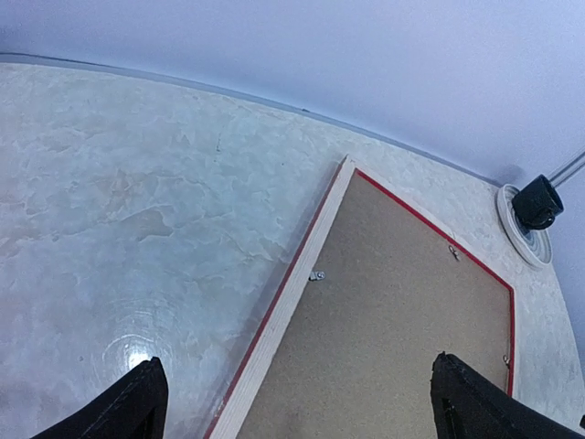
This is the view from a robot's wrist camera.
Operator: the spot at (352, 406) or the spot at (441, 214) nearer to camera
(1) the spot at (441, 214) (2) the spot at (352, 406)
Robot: 2
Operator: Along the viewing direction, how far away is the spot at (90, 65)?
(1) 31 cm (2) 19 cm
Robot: 1
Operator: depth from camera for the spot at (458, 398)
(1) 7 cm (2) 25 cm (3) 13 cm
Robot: 1
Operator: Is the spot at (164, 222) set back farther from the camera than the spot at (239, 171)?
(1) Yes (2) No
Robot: 2
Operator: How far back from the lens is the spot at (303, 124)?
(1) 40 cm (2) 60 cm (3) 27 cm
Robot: 1
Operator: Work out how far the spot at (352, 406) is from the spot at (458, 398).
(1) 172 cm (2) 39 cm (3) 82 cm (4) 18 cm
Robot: 4
